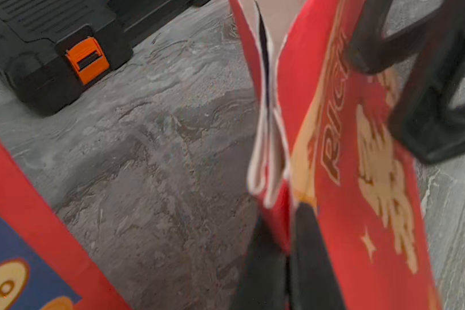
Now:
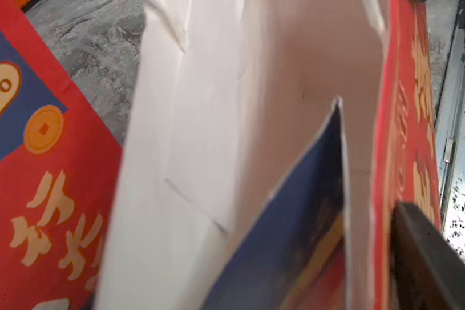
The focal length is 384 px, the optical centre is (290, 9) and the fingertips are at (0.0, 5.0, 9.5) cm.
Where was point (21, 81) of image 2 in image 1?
[28, 277]
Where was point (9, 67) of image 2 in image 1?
[15, 265]
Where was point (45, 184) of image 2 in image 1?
out of view
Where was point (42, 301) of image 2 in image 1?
out of view
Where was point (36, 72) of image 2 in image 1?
[49, 261]
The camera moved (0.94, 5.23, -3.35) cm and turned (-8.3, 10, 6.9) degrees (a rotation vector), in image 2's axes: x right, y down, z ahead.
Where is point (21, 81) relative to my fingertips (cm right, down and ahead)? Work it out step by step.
Same point in image 1: (28, 277)
Lens distortion: small
Without the rotation = (28, 277) rotated by (8.3, -10, -6.9) degrees = (-16, 263)
Disparity in y = 263 - 81 = 182 px
Pixels from centre = 263 - 9 = 254 px
Depth = (focal length * move down - pixels from centre * move ahead) / disparity = (384 * 5.23 - 254 * (-3.35)) / 182 = (2008.32 - (-850.9)) / 182 = 2859.22 / 182 = 15.7 cm
Right of the camera = (x - centre x) * depth / focal length = (21 - 290) * 15.7 / 384 = -11.0 cm
Down from the camera = (y - centre y) * depth / focal length = (81 - 9) * 15.7 / 384 = 2.9 cm
From the fingertips = (right, down, depth) - fingertips = (-11.0, 2.9, 15.7) - (0.0, 5.0, 9.5) = (-11.0, -2.1, 6.2) cm
Would closing now pinch that exact spot? no
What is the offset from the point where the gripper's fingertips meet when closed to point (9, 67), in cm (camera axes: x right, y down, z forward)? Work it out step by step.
Same point in image 1: (15, 265)
Lens distortion: small
Without the rotation = (15, 265) rotated by (8.3, -10, -6.9) degrees = (-34, 256)
Disparity in y = 256 - 67 = 189 px
Pixels from centre = 256 - 9 = 247 px
Depth = (focal length * move down - pixels from centre * move ahead) / disparity = (384 * 5.23 - 247 * (-3.35)) / 189 = (2008.32 - (-827.45)) / 189 = 2835.77 / 189 = 15.0 cm
Right of the camera = (x - centre x) * depth / focal length = (9 - 290) * 15.0 / 384 = -11.0 cm
Down from the camera = (y - centre y) * depth / focal length = (67 - 9) * 15.0 / 384 = 2.3 cm
From the fingertips = (right, down, depth) - fingertips = (-11.0, 2.3, 15.0) - (0.0, 5.0, 9.5) = (-11.0, -2.7, 5.5) cm
Would closing now pinch that exact spot? no
